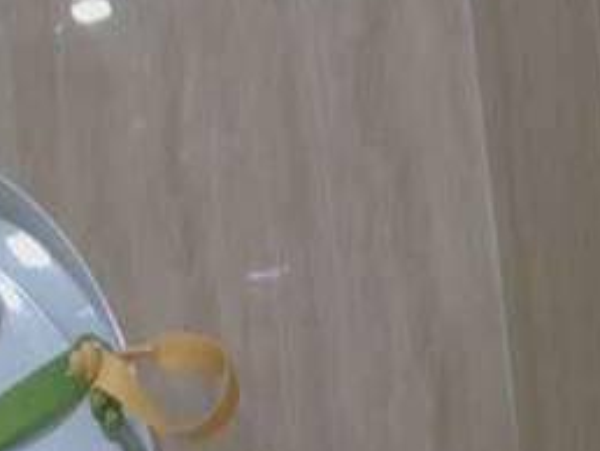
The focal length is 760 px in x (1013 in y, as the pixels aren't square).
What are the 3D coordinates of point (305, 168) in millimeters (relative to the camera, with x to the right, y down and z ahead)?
(5, -40, 732)

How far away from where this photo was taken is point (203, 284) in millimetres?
718

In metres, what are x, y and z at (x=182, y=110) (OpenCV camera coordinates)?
(-0.115, -0.083, 0.739)

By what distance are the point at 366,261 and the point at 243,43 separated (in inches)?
7.84

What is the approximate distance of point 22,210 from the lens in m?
0.48

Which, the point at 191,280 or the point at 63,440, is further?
the point at 191,280

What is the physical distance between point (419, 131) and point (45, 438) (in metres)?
0.45

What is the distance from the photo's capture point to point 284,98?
74.1cm

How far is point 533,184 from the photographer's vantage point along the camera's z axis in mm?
699

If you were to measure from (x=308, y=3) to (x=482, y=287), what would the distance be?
0.865 ft

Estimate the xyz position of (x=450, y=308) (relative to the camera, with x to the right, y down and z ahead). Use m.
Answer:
(0.139, 0.058, 0.713)

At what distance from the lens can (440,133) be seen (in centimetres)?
73.7

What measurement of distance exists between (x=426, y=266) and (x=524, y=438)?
0.485 ft

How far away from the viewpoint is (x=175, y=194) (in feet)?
2.39

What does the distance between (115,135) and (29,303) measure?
30.8 cm

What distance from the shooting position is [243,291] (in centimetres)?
71.7

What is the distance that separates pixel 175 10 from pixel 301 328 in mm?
264

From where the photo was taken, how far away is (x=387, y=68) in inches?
29.39

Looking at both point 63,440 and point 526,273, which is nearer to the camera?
point 63,440

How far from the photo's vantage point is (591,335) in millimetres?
609
